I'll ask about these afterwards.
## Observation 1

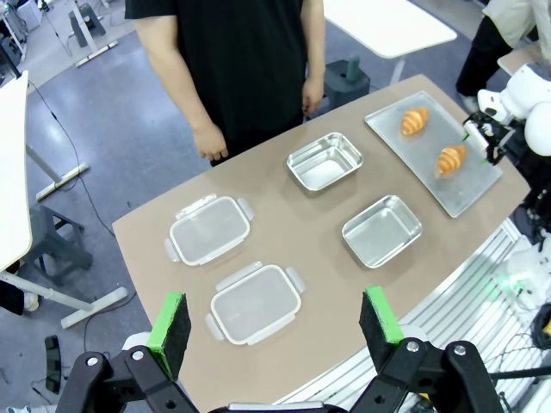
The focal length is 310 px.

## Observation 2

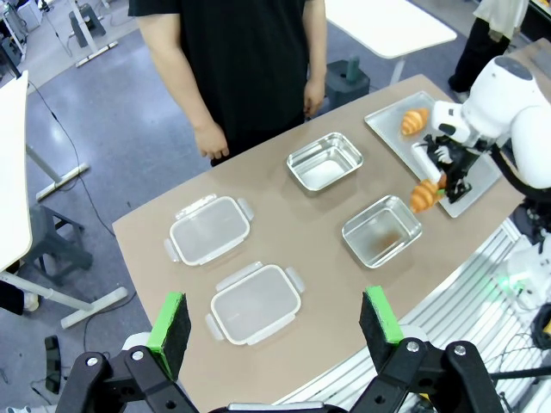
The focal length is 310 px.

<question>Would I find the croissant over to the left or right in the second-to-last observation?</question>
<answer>right</answer>
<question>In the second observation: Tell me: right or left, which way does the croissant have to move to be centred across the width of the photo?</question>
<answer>left</answer>
